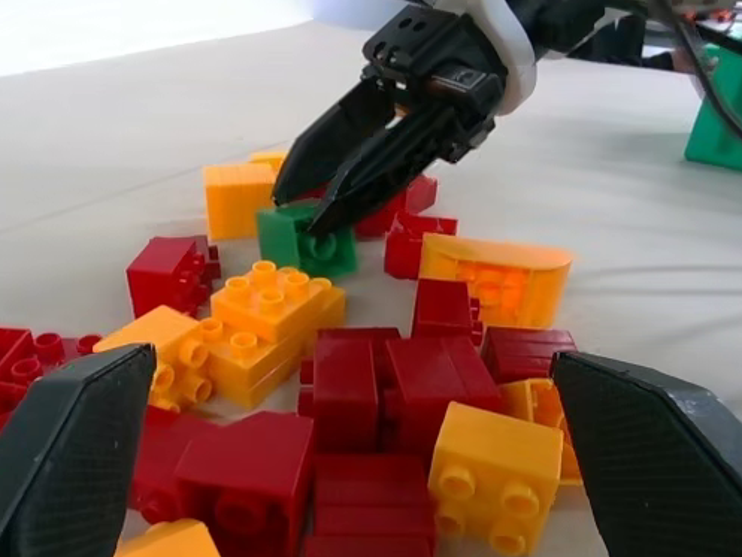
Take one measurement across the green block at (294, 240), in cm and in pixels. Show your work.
True size ≈ 4.3 cm
Edge pixels: (260, 244), (352, 235)
Size in the image = √((352 − 260)² + (244 − 235)²) = 92 px
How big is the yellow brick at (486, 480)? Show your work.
True size ≈ 3.0 cm
Edge pixels: (431, 466), (553, 498)
Size in the image = √((553 − 431)² + (498 − 466)²) = 126 px
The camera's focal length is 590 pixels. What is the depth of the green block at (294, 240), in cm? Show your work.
Distance from the camera = focal length × true size / size in the image = 590 × 4.3 / 92 = 27.6 cm
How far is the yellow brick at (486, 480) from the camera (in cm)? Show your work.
Distance from the camera = focal length × true size / size in the image = 590 × 3.0 / 126 = 14.0 cm
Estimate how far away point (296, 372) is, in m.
0.222
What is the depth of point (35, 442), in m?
0.065
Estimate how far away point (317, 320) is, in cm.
22.4
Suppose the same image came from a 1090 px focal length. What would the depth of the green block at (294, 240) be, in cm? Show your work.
Distance from the camera = focal length × true size / size in the image = 1090 × 4.3 / 92 = 50.9 cm
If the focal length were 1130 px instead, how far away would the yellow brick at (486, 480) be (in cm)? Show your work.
Distance from the camera = focal length × true size / size in the image = 1130 × 3.0 / 126 = 26.9 cm
